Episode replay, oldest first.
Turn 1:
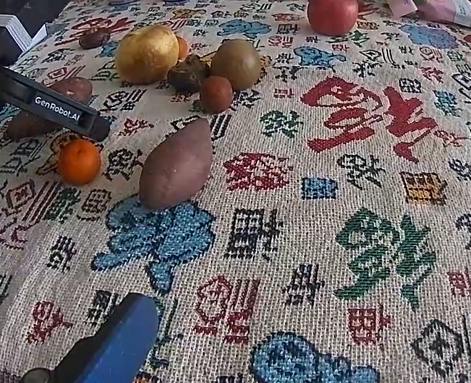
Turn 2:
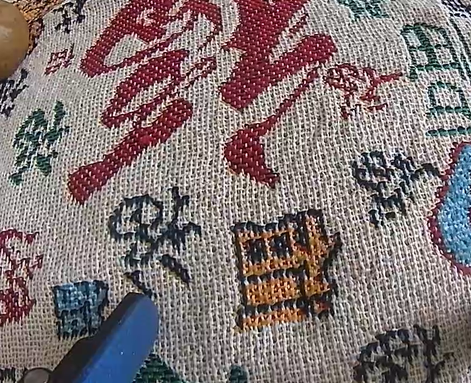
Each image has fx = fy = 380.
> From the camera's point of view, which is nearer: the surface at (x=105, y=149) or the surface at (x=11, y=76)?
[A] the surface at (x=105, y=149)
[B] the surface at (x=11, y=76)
[A]
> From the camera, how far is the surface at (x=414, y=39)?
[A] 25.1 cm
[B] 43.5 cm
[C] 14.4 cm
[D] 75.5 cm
[C]
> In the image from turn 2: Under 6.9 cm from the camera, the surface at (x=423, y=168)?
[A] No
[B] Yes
[A]
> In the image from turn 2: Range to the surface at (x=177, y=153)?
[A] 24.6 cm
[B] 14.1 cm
[B]
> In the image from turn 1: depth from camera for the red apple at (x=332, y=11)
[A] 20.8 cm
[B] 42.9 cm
[B]
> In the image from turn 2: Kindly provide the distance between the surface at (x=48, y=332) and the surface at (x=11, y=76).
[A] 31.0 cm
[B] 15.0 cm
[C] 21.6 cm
[B]
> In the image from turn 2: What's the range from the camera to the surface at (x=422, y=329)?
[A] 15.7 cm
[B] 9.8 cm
[B]
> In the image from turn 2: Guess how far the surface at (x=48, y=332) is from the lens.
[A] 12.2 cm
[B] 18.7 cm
[A]
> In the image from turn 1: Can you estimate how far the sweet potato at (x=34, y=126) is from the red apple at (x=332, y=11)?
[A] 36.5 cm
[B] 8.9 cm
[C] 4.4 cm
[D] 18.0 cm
[A]
